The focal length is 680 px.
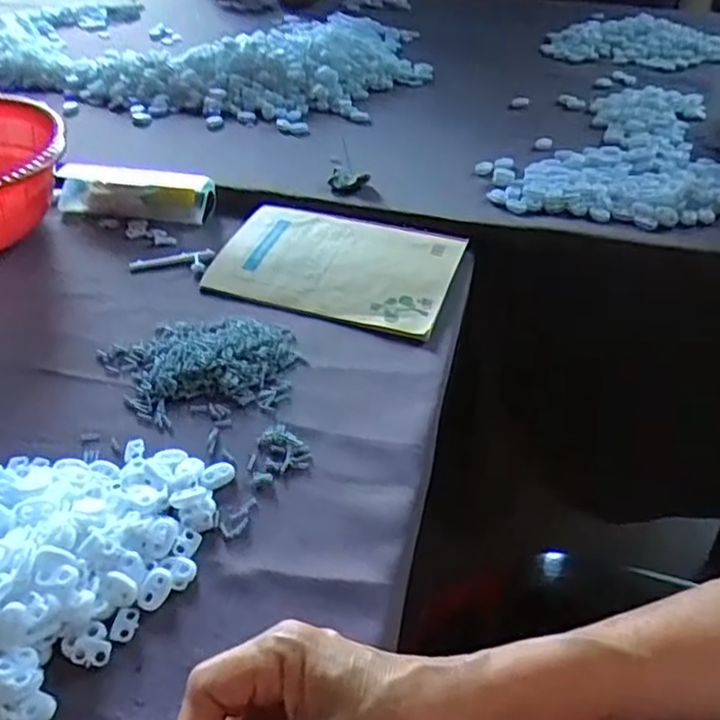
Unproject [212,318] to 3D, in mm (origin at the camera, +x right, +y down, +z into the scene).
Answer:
(-122, -34, 558)

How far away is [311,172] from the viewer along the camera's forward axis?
28.76 inches

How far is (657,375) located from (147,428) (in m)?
0.534

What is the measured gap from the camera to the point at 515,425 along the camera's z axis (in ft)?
2.708

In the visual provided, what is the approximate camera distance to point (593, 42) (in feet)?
3.506

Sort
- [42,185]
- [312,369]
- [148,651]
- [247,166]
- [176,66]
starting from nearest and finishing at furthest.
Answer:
[148,651], [312,369], [42,185], [247,166], [176,66]

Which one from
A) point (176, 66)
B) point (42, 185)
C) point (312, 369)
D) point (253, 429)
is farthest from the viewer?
point (176, 66)

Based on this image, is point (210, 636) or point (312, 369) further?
point (312, 369)

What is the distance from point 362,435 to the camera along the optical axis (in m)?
0.466

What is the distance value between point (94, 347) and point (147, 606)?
244mm

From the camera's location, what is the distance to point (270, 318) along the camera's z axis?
1.835ft

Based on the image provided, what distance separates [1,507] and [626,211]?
58.9 cm

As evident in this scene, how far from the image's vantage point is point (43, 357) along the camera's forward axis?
532 millimetres

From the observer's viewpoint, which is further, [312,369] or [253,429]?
[312,369]

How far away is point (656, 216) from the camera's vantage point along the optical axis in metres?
0.649

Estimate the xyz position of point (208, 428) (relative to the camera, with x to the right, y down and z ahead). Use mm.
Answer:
(-105, 47, 470)

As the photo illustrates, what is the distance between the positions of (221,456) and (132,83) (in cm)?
65.0

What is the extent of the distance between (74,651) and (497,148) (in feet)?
2.138

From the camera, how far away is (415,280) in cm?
59.0

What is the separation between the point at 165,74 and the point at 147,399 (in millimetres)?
586

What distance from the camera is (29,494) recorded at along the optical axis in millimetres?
401

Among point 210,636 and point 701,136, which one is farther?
point 701,136

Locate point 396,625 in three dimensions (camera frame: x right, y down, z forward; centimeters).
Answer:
(2.0, 14.3, 36.5)
